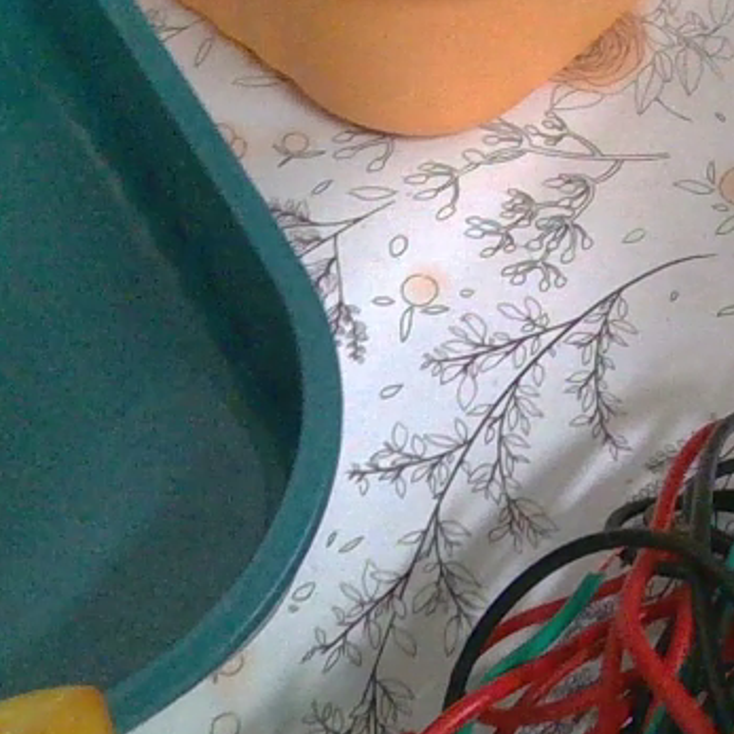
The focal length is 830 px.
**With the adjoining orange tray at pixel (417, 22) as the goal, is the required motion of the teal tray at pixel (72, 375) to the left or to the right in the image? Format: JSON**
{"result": "right"}

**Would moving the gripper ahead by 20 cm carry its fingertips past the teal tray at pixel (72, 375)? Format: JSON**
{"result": true}

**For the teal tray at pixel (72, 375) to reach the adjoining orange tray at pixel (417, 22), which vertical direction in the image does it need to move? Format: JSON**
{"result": "up"}

